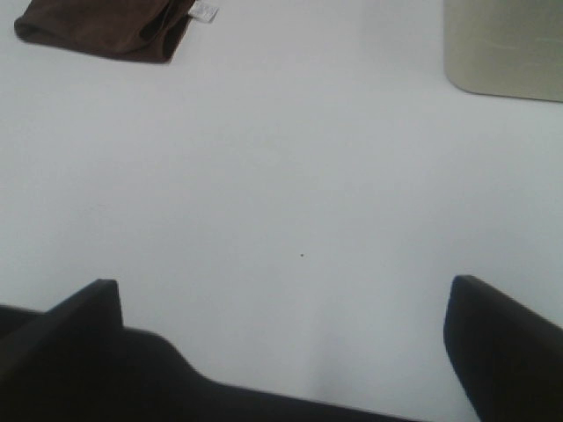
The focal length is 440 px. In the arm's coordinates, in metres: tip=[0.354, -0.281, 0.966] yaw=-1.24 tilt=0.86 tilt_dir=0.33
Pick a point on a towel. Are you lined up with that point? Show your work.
Towel: pixel (109, 25)
Where the gripper would land if lowered vertically: (274, 386)
Offset right in the image ≈ -0.176 m
Offset up in the image ≈ 0.348 m
Image right, in the arm's axes = (cos(yaw), sin(yaw)) = (cos(-1.24), sin(-1.24)) = (0.325, -0.946)
Image up, in the arm's axes = (-sin(yaw), cos(yaw)) = (0.946, 0.325)
Move = offset right × image right + offset up × image up = -0.176 × (0.325, -0.946) + 0.348 × (0.946, 0.325) = (0.272, 0.280) m
Goal = tip + move = (0.354, -0.281) + (0.272, 0.280) = (0.626, -0.001) m
Length of the move = √(0.272² + 0.280²) = 0.390 m
Lined up (within 0.02 m)? 0.390 ≥ 0.02, so no
